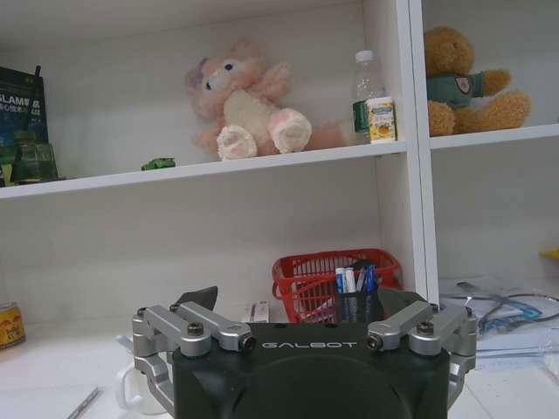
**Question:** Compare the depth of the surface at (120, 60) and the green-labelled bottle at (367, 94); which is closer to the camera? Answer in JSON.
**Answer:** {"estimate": "green-labelled bottle at (367, 94)"}

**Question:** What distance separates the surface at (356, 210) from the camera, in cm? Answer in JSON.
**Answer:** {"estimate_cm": 81.2}

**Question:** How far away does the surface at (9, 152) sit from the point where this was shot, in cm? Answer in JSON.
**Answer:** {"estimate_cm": 71.3}

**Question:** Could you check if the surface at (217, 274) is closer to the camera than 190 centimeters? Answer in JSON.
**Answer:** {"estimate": true}

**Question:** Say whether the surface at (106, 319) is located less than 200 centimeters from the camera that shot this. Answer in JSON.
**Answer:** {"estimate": true}

